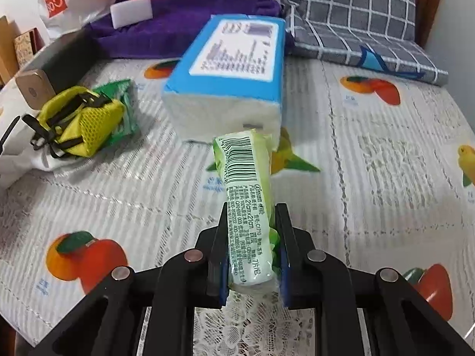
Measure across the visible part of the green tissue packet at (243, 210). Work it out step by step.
Real size ≈ 1.8 cm
Edge pixels: (227, 212), (273, 207)
Size in the image = √((273 - 227)² + (212 - 207)²) = 46 px
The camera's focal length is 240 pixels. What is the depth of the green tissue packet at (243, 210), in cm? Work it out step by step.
Depth = focal length × real size / size in the image = 240 × 1.8 / 46 = 9.4 cm
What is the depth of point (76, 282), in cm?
11.6
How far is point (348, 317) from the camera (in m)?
0.05
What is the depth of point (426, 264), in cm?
13.1
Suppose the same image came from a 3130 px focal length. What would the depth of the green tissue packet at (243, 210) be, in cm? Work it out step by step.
Depth = focal length × real size / size in the image = 3130 × 1.8 / 46 = 122.5 cm
